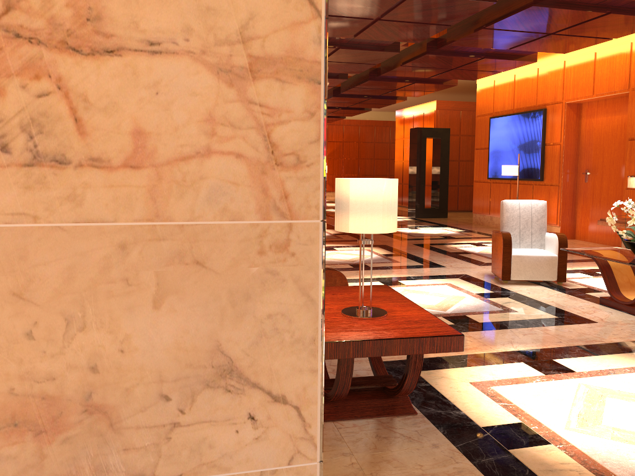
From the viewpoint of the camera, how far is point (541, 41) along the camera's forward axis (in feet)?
27.3

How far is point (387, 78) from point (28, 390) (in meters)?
11.8

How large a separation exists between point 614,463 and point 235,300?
217 centimetres

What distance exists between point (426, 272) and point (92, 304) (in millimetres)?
6260

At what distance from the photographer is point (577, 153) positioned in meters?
10.7

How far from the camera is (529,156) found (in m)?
11.5

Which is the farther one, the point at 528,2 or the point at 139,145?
the point at 528,2

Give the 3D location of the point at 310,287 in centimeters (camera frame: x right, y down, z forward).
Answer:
(-2, 17, 131)

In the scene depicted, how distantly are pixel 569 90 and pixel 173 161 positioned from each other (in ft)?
35.1

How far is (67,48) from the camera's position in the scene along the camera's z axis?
3.72ft

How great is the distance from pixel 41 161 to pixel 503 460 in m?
2.32

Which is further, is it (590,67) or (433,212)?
(433,212)

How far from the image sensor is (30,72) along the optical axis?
3.68 feet

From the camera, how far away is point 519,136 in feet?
38.7

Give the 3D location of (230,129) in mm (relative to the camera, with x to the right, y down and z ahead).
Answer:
(-194, -193, 1231)

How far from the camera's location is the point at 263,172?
1.26 meters

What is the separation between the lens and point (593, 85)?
9776 millimetres

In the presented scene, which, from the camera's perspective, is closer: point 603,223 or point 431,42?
point 603,223

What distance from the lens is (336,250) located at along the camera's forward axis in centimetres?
903

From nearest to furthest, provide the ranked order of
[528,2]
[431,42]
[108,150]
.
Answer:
[108,150] < [528,2] < [431,42]

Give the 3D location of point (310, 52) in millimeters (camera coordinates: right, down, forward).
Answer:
(-15, -376, 1260)

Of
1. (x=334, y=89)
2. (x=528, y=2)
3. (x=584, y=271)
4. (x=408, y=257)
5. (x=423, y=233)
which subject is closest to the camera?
(x=528, y=2)

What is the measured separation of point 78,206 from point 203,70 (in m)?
0.40
